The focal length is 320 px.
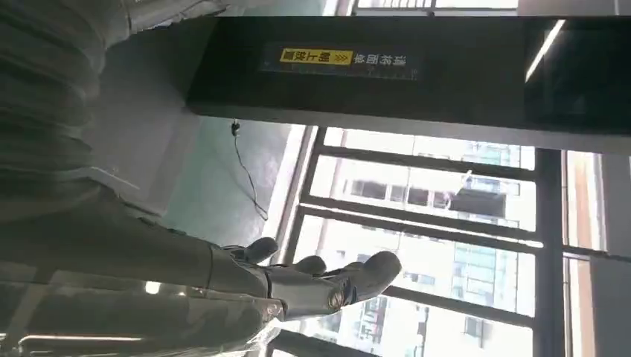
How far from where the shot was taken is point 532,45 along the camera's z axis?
0.925ft

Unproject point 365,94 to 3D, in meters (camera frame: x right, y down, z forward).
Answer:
(0.049, -0.085, 0.316)

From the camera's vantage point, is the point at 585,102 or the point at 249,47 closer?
the point at 585,102

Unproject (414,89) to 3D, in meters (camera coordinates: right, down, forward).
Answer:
(0.093, -0.086, 0.302)

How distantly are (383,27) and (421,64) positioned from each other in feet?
0.204

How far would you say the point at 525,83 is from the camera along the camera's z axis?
274 mm

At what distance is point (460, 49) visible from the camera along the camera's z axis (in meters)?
0.300

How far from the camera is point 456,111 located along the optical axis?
0.285 m

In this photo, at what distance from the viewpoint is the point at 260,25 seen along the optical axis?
1.255 ft

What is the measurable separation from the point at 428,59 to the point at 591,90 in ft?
0.434

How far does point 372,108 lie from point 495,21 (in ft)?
0.459

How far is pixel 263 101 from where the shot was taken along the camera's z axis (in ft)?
1.137

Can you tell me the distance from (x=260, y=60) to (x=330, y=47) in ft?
0.267

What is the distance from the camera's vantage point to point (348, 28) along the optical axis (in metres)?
0.345

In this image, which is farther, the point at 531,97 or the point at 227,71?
the point at 227,71

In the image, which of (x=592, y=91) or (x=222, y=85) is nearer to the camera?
(x=592, y=91)

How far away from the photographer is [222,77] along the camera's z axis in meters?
0.371

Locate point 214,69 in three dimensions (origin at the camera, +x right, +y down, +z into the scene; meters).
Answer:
(-0.120, -0.132, 0.379)

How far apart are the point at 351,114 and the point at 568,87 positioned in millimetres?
182

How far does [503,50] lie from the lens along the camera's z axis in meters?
0.288

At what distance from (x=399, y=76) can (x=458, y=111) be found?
0.066 m
